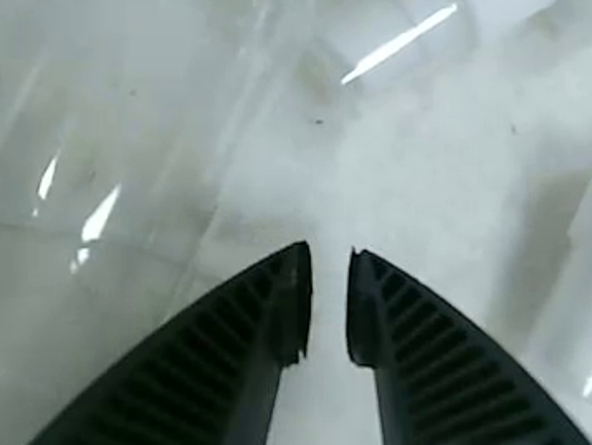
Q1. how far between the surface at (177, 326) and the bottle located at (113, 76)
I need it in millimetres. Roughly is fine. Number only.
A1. 53

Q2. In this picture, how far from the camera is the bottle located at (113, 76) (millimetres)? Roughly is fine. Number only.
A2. 138

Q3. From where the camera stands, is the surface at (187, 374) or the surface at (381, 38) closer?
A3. surface at (187, 374)

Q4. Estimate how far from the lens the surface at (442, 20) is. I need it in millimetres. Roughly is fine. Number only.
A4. 124

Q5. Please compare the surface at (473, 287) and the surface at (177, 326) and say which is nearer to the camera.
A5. surface at (177, 326)

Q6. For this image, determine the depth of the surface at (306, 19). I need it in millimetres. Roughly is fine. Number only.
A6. 141

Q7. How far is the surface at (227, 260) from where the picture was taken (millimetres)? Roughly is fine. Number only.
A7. 141

